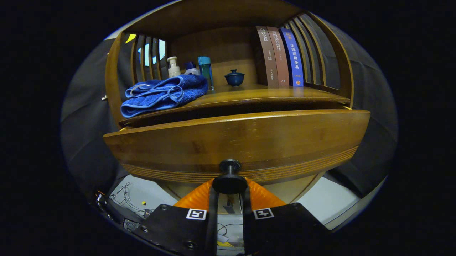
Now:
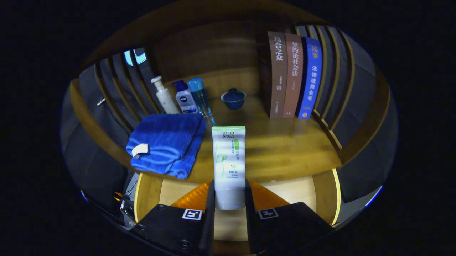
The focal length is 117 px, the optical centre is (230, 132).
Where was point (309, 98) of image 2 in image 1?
[296, 67]
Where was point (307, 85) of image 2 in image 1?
[291, 57]
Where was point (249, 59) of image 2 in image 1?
[246, 54]
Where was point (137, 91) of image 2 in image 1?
[153, 66]
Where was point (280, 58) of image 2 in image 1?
[266, 39]
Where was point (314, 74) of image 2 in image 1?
[293, 49]
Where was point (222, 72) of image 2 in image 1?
[224, 63]
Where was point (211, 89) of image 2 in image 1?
[214, 78]
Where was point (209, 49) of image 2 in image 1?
[215, 47]
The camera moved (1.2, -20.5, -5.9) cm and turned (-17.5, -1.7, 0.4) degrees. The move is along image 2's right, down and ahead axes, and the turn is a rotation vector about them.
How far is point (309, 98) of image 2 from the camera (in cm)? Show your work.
Same point in image 1: (296, 67)
Lens distortion: too large to triangulate
Estimated depth ≈ 23.3 cm
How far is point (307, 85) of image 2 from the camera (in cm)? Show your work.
Same point in image 1: (291, 57)
Lens distortion: too large to triangulate
Estimated depth ≈ 20.6 cm
